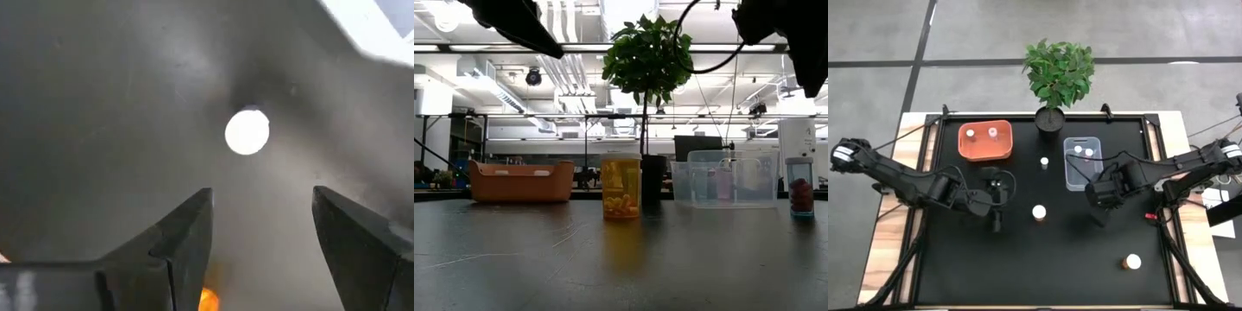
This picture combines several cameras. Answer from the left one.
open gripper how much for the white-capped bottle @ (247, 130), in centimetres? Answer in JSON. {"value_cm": 3.1}
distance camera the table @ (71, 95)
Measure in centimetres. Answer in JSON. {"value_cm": 25.1}
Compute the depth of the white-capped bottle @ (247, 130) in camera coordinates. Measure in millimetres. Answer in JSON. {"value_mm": 182}
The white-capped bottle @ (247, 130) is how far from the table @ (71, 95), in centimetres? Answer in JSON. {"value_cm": 17.7}
